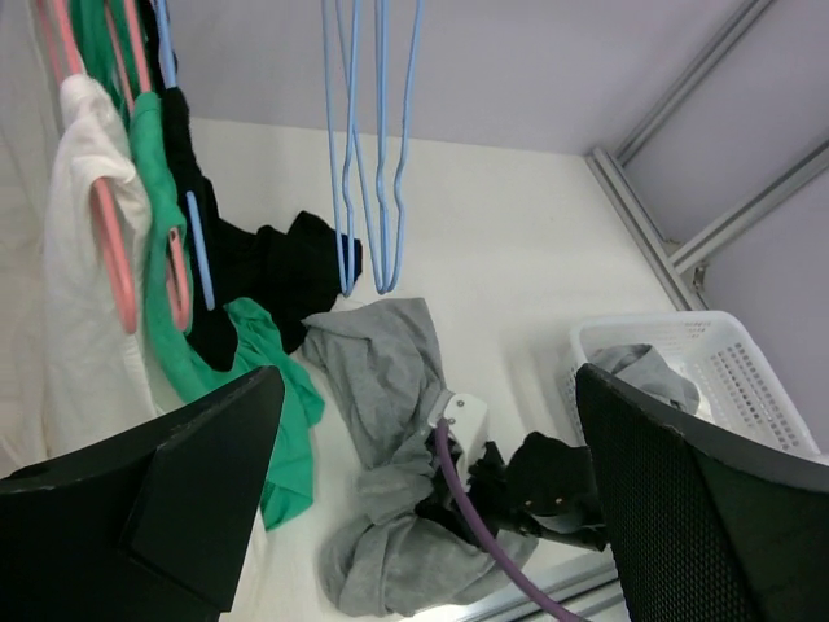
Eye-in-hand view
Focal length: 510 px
1. To get the green garment at (x=289, y=480) out of the picture by the shortest sideways route, do I slide it left or right?
Options: left | right
left
2. If we cropped this photo down to only its right half, would the part of the green garment at (x=289, y=480) still be in it?
Options: no | yes
no
3. To drag the white garment at (x=99, y=394) toward the centre of the photo, which way should it be pulled, left or right?
Options: right | left
right
4. To push the white garment at (x=99, y=394) off the nearer of the photo's left and right edges, which side of it do I poke, right or left?
Options: left | right
right
